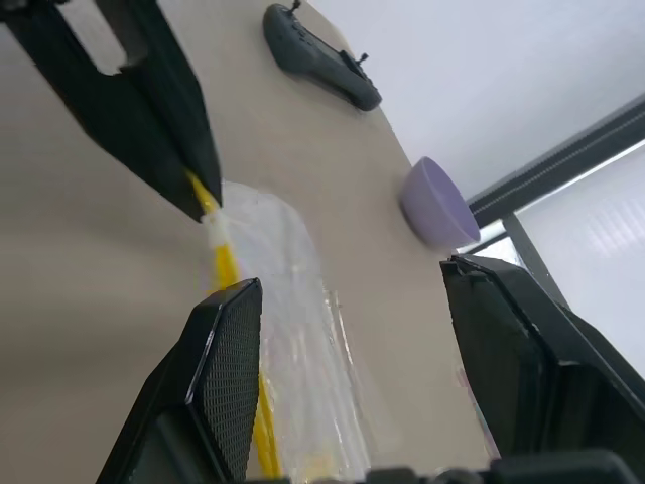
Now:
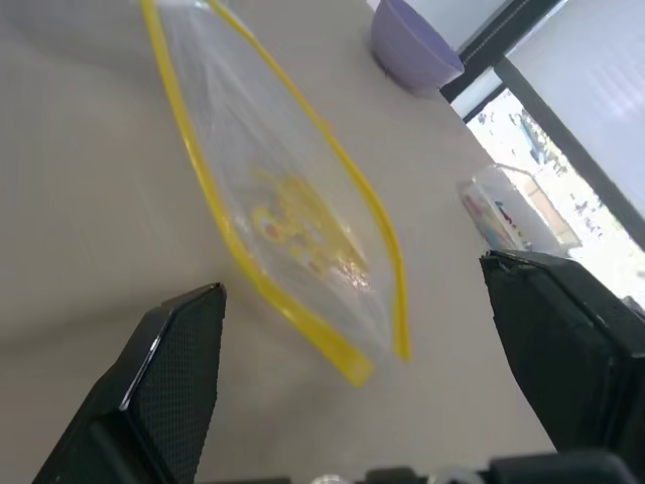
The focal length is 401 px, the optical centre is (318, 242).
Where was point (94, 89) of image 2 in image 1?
[164, 293]
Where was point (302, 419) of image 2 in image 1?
out of view
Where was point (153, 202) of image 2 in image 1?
hidden
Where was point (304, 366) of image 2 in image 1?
out of view
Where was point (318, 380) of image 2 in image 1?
out of view
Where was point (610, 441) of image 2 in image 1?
on the gripper
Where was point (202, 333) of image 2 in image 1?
on the gripper
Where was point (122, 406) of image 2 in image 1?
on the gripper
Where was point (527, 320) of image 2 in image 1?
on the gripper
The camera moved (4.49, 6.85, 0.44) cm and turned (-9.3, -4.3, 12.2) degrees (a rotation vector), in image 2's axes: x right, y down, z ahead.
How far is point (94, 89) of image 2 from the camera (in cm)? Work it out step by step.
Match in image 1: (164, 293)
Lens distortion: small
Corrected for the turn = (164, 293) rotated by (9.3, 4.3, -12.2) degrees = (206, 255)
Disparity in y = 255 - 89 = 166 px
Pixels from centre = 255 - 242 = 13 px
Depth = (focal length * move down - pixels from centre * move ahead) / disparity = (401 * 6.85 - 13 * 0.44) / 166 = (2746.85 - 5.72) / 166 = 2741.13 / 166 = 16.5 cm
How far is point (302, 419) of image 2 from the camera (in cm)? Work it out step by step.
Match in image 1: out of view, so can't triangulate
Depth by eye ≈ 14.5 cm
